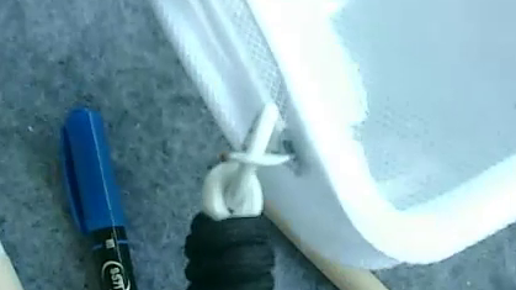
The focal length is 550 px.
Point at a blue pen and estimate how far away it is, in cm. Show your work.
Position in the image: (91, 189)
Endpoints: (79, 228), (123, 218)
Span in the image = √((123 − 79)² + (228 − 218)²) = 45 px
Physical span ≈ 1.5 cm
Distance from the camera = focal length × physical span / span in the image = 550 × 1.5 / 45 = 18.3 cm
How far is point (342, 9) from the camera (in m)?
0.19
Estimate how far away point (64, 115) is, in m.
0.18
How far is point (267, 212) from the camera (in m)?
0.18
